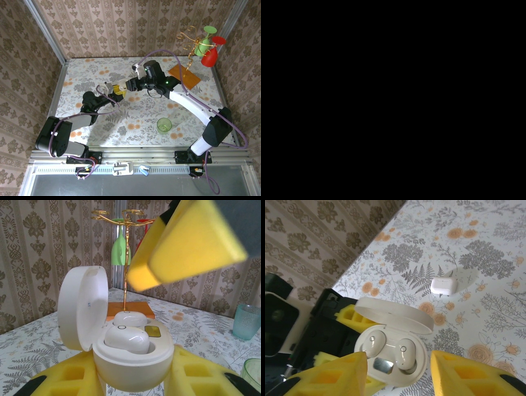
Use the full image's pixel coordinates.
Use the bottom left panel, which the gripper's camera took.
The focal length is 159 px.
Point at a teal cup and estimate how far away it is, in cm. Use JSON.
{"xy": [247, 321], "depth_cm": 47.3}
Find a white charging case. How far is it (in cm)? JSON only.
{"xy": [132, 363], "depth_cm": 6.1}
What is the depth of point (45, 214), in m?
0.492
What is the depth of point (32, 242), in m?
0.478
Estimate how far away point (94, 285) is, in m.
0.090
